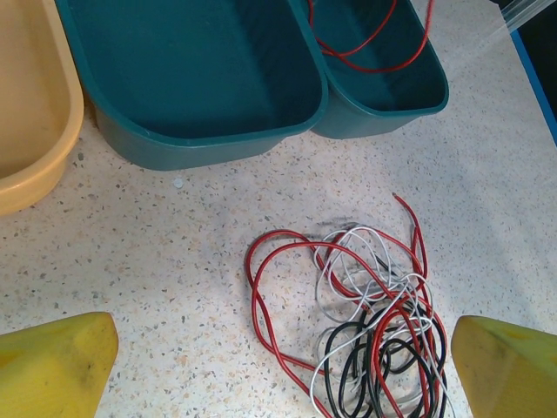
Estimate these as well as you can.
Direction to move the gripper sideways, away from the dark teal plastic tray seen at 196,83: right.
Taking the yellow bin seen at 41,96 as reference, the dark teal plastic tray seen at 196,83 appears on the right side in the photo.
best vertical move in the frame to get away from the yellow bin seen at 41,96: down
